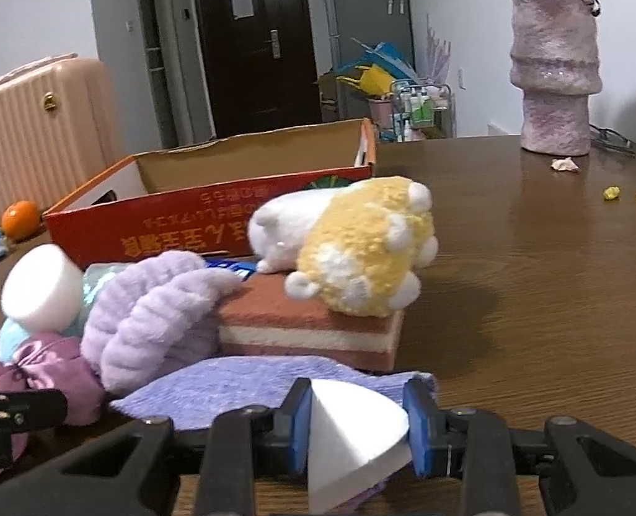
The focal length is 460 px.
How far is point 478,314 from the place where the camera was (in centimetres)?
28.5

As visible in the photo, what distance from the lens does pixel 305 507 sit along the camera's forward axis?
176mm

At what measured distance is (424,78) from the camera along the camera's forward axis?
2652 mm

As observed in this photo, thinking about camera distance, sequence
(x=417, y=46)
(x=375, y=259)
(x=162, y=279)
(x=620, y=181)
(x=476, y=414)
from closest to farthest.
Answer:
(x=476, y=414)
(x=375, y=259)
(x=162, y=279)
(x=620, y=181)
(x=417, y=46)

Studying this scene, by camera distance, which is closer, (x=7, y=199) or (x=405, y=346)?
(x=405, y=346)

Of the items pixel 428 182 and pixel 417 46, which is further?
pixel 417 46

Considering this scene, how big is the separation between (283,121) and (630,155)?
4622mm

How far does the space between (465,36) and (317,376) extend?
6.083 feet

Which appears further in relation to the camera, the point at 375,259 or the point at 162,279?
the point at 162,279

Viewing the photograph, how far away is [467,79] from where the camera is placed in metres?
1.738

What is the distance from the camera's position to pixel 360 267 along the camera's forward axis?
208mm

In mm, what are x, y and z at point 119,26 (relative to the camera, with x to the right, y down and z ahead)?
(-1433, -1642, 2758)

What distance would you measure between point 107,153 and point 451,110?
1.751 metres

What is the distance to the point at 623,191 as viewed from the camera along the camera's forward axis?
0.442m

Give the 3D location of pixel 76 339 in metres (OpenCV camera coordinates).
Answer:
(-0.148, 0.047, 0.250)

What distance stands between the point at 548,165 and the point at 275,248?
17.33 inches

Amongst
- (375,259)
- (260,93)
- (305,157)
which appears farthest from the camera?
(260,93)

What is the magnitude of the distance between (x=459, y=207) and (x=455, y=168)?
139 millimetres

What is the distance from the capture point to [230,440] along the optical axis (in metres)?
0.082

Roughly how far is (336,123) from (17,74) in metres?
0.562

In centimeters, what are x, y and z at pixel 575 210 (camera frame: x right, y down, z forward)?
(25.7, -5.0, 41.1)

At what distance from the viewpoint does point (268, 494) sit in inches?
7.20

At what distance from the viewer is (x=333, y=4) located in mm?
2754
